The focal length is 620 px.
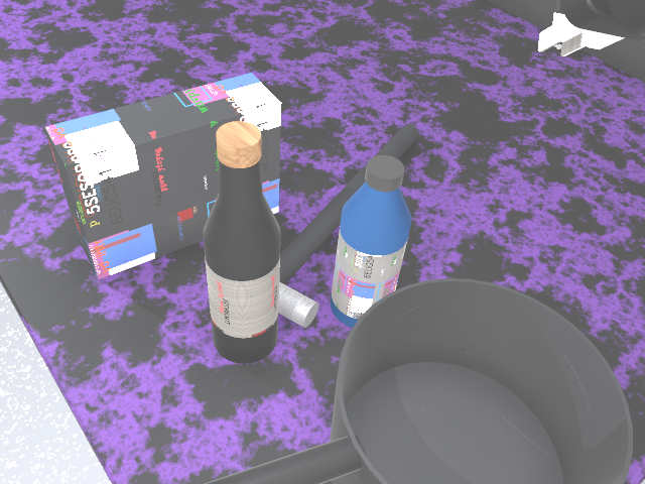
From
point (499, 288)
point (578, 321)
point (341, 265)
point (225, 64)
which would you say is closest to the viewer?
point (499, 288)

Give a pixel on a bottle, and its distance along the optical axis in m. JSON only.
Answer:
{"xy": [242, 251], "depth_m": 0.453}

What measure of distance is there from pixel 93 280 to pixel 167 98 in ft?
0.64

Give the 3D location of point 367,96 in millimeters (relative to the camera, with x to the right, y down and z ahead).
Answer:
(64, -207, 874)

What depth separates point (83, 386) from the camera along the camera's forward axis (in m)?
0.53

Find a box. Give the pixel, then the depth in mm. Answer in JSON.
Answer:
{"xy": [157, 168], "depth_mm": 561}

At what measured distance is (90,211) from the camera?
21.63 inches

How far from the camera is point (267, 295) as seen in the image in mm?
499

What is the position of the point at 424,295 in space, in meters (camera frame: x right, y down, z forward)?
(0.082, 0.043, 0.495)

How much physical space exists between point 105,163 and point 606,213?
565 millimetres

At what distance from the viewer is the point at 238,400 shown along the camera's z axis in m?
0.53

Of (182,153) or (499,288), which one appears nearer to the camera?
(499,288)

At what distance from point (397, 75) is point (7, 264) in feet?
1.94

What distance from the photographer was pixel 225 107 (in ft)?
1.90

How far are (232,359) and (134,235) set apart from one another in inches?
6.20

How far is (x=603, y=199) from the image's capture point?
0.75 metres

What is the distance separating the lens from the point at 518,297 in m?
0.48

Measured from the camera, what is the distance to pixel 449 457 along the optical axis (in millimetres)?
503

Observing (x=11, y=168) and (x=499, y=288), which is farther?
(x=11, y=168)
